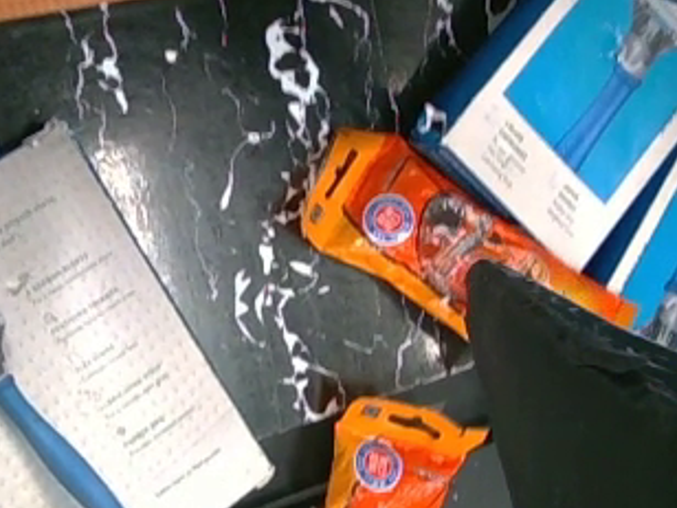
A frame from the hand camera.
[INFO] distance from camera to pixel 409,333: 0.470 meters
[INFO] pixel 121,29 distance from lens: 0.394 meters
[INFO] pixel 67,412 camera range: 0.361 meters
